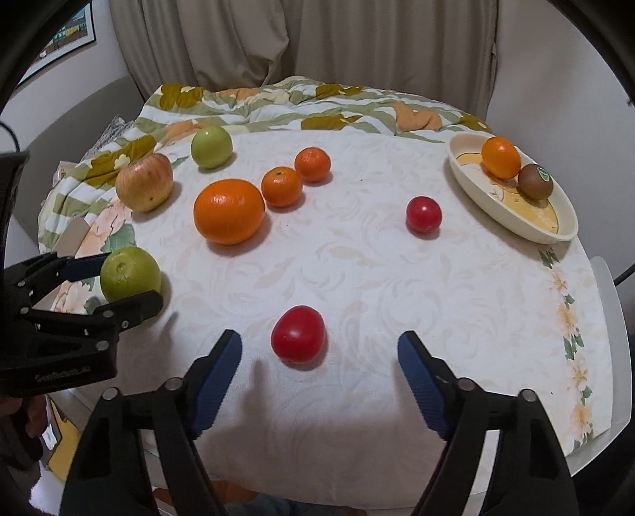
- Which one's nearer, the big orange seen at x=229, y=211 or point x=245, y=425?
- Point x=245, y=425.
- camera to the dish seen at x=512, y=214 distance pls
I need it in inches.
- 6.3 inches.
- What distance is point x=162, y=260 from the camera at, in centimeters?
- 18.9 centimeters.
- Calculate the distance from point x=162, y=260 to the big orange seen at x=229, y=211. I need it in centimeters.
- 8.8 centimeters.
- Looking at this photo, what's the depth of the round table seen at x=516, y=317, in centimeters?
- 14.4 centimeters.
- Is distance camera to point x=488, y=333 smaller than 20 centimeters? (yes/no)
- Yes.
